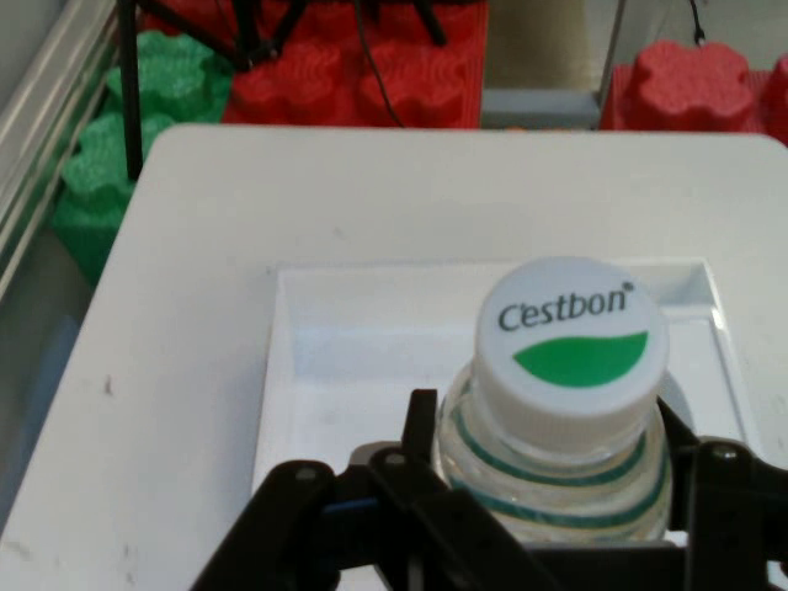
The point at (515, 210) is 0 centimeters above the table.
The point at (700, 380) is 8 centimeters above the table.
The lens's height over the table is 50 centimeters.
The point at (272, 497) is 38 centimeters above the table.
